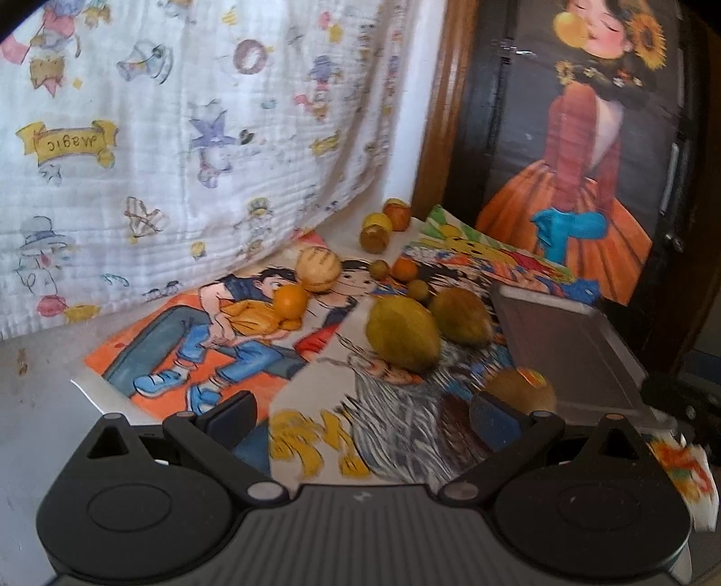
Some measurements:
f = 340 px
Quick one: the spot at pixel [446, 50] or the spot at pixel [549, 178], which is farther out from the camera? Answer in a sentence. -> Comparing the spot at pixel [549, 178] with the spot at pixel [446, 50], the object at greater depth is the spot at pixel [549, 178].
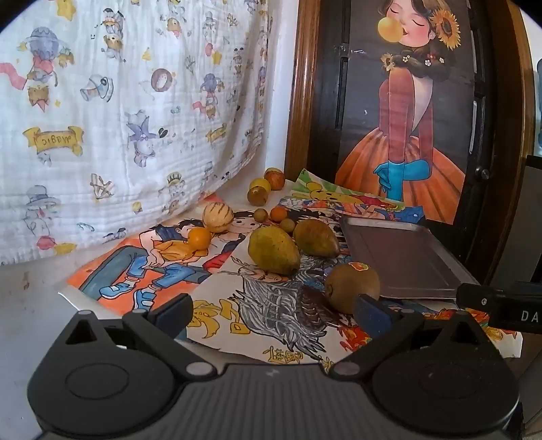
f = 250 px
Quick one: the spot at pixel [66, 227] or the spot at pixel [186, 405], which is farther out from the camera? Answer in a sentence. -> Comparing the spot at pixel [186, 405] with the spot at pixel [66, 227], the object at greater depth is the spot at pixel [66, 227].
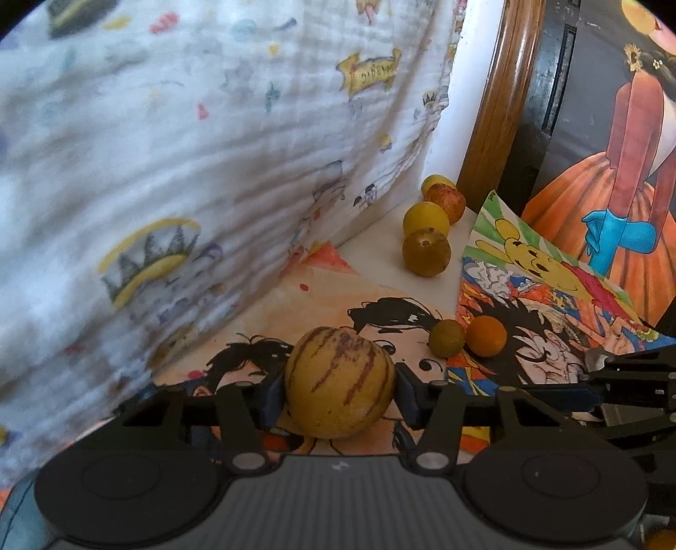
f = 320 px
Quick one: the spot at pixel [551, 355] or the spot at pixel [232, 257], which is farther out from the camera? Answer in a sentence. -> Comparing the spot at pixel [232, 257] with the spot at pixel [551, 355], the object at greater depth is the spot at pixel [551, 355].
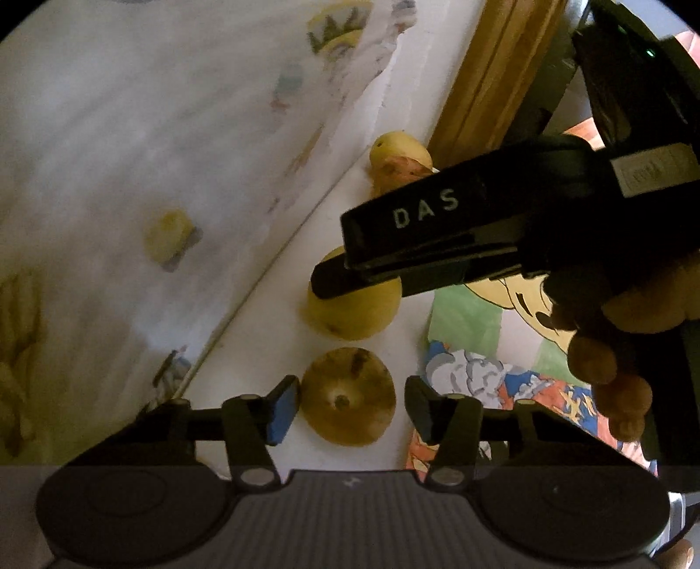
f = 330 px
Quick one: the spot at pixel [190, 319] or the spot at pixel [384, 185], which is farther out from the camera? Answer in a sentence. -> Comparing the spot at pixel [384, 185] with the spot at pixel [190, 319], the object at greater depth is the spot at pixel [384, 185].
